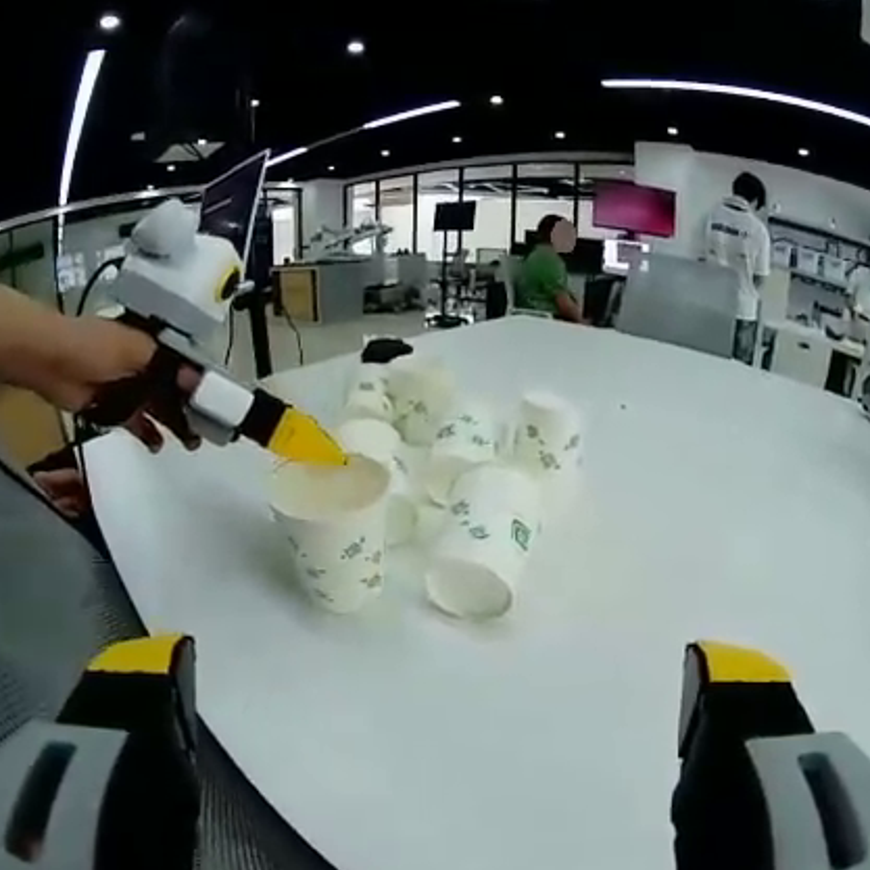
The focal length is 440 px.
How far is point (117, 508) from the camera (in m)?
0.35
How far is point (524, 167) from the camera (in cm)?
499.4
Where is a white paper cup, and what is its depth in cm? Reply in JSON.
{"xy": [482, 545], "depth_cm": 24.0}
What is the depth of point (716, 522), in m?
0.34
